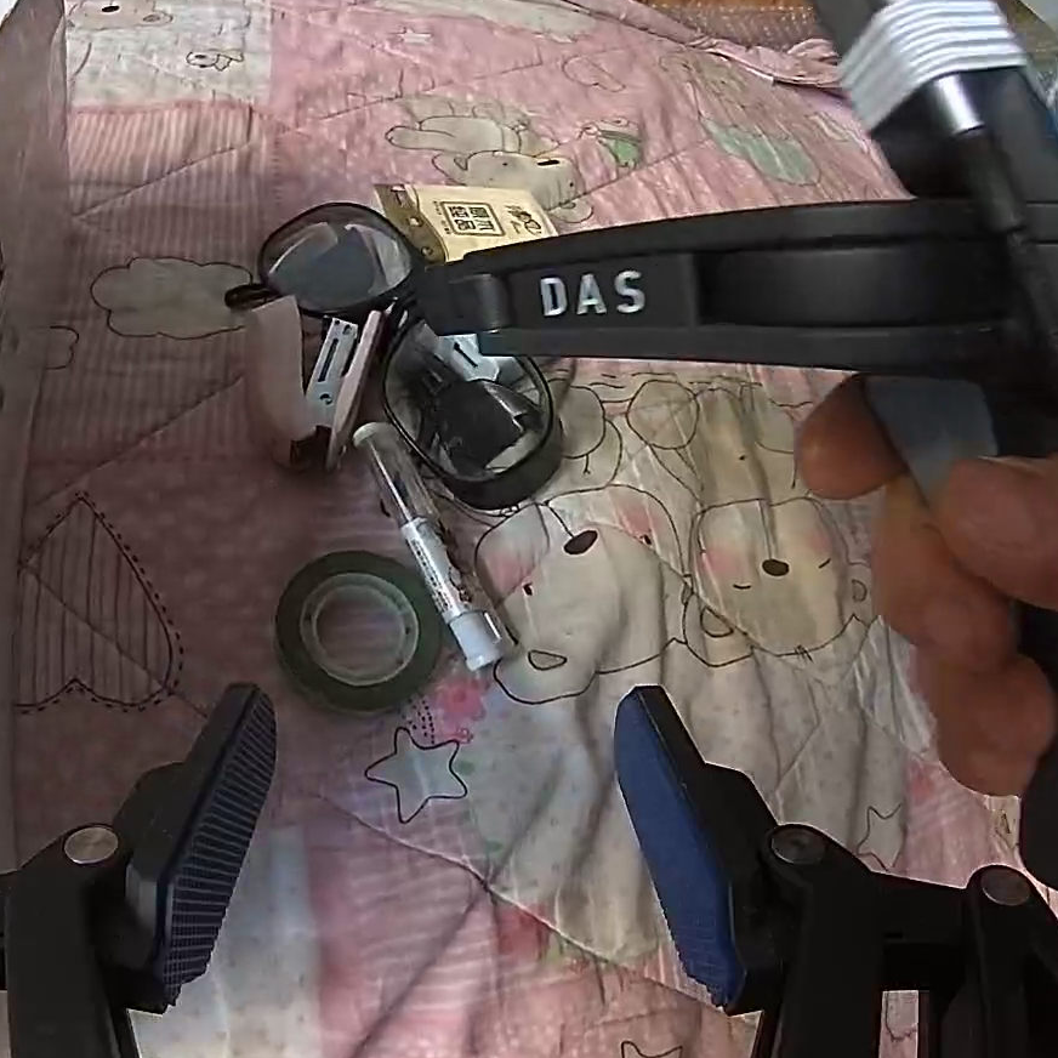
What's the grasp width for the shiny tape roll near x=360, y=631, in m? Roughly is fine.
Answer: 0.05 m
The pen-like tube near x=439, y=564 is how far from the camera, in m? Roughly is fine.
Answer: 0.22 m
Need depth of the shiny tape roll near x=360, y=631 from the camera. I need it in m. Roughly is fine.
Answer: 0.21 m
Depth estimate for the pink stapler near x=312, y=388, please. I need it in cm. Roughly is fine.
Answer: 23 cm
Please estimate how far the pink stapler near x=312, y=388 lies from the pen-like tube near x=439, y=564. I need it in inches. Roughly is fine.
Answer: 3 in
